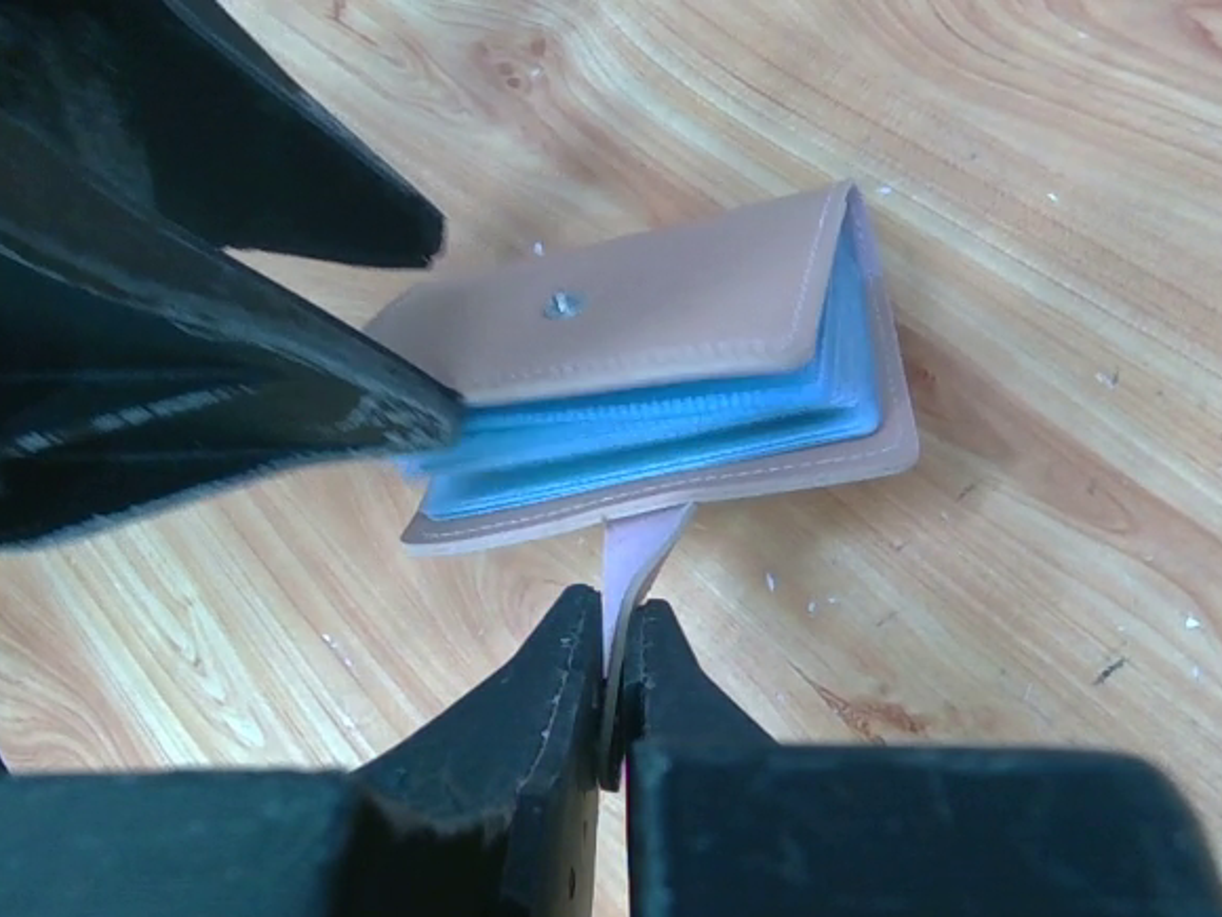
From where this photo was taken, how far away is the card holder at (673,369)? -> 0.159m
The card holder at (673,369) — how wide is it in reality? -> 0.082m
